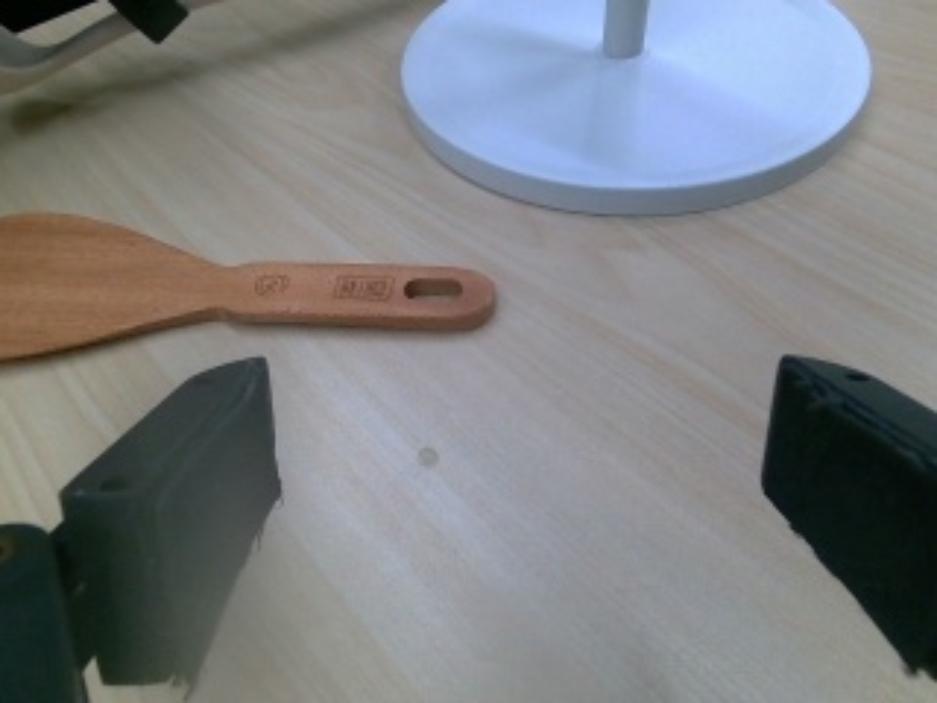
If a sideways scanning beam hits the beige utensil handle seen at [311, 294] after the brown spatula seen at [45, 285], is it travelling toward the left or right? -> right
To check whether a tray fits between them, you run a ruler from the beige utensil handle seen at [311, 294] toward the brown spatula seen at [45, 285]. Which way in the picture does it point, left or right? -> left
